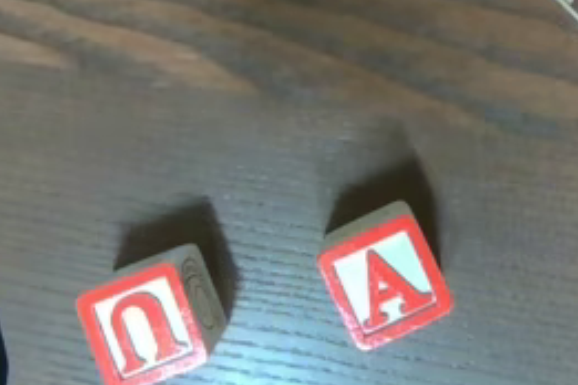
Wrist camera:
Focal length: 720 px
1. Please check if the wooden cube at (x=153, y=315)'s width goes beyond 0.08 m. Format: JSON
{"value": false}
